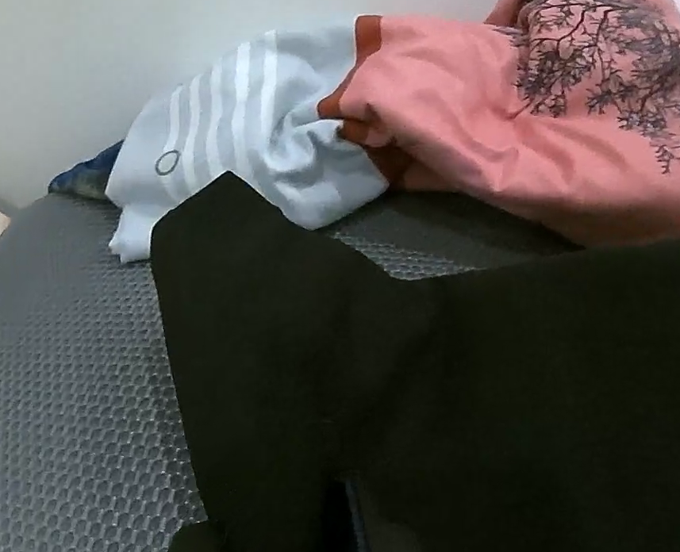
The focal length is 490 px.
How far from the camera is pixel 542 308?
0.17m

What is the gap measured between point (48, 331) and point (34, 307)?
0.084ft

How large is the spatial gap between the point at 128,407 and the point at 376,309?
0.323 feet

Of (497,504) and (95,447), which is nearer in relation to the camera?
(497,504)

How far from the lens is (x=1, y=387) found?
168mm

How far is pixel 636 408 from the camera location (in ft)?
0.46

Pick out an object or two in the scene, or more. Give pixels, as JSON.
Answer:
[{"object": "grey mesh mattress", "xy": [39, 425]}]

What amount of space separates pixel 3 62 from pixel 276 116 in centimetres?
27.8

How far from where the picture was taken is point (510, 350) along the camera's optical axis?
16.1 cm

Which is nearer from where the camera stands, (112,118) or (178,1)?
(178,1)

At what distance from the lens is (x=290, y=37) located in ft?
0.84

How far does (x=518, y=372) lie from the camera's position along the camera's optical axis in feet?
0.51

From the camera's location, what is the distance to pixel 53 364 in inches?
7.09

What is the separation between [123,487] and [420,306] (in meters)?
0.12

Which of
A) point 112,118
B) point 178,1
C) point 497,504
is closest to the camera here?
point 497,504

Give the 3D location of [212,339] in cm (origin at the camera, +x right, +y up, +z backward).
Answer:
(-3.2, -1.6, -12.0)

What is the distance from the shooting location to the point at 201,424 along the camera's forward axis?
0.349ft

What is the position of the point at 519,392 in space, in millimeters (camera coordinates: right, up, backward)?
(59, -36, -149)
